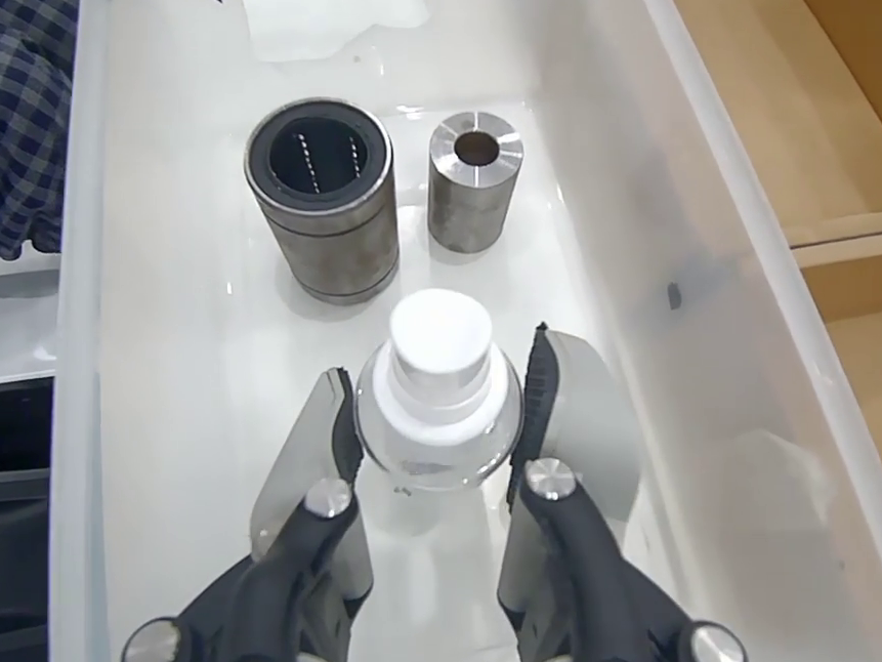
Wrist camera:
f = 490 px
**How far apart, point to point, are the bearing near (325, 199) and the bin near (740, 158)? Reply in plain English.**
My estimate is 13.2 centimetres.

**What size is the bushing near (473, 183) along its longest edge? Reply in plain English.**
Approximately 6.1 centimetres.

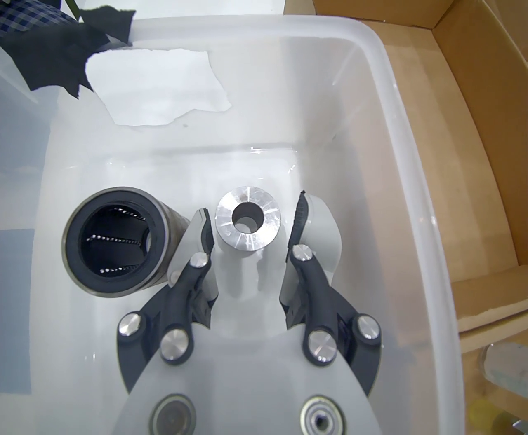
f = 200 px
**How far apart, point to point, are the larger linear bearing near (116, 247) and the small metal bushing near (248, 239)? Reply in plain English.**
My estimate is 7.6 centimetres.

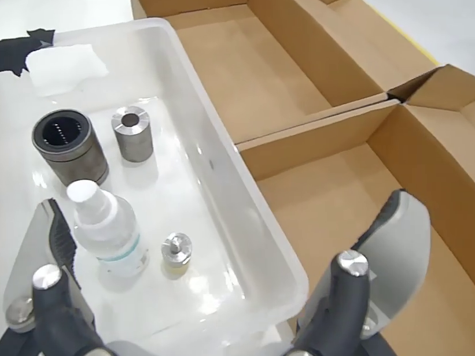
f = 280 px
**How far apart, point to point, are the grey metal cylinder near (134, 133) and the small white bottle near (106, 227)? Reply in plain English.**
My estimate is 13.1 centimetres.

